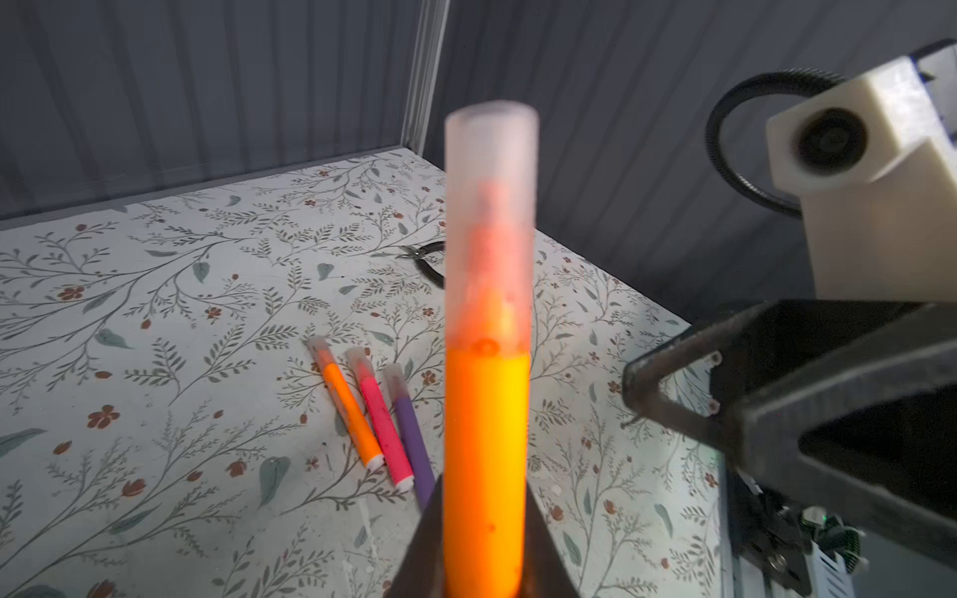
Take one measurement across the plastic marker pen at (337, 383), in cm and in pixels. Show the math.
Actual size ≈ 13.4 cm
Edges: (315, 335), (377, 468)
Apparent size = √((377 - 315)² + (468 - 335)²) = 147 px
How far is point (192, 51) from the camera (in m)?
0.398
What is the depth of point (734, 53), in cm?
46.8
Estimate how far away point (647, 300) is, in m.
0.601
